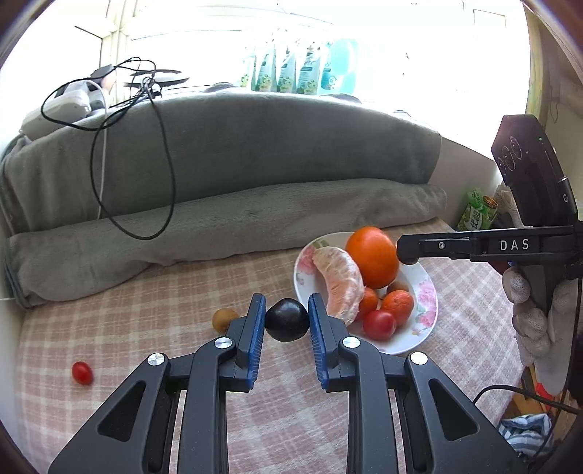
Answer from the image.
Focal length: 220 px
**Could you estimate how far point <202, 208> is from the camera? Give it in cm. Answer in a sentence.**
Looking through the camera, point <202, 208> is about 25.2 centimetres away.

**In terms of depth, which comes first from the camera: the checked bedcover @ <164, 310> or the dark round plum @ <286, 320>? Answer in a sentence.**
Of the checked bedcover @ <164, 310> and the dark round plum @ <286, 320>, the lower depth value goes to the dark round plum.

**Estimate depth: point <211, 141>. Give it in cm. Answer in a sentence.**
From where the picture was taken, point <211, 141> is about 23.5 centimetres away.

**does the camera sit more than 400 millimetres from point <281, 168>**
No

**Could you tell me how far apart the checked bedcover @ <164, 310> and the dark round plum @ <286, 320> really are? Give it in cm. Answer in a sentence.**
The straight-line distance between the checked bedcover @ <164, 310> and the dark round plum @ <286, 320> is 17.3 centimetres.

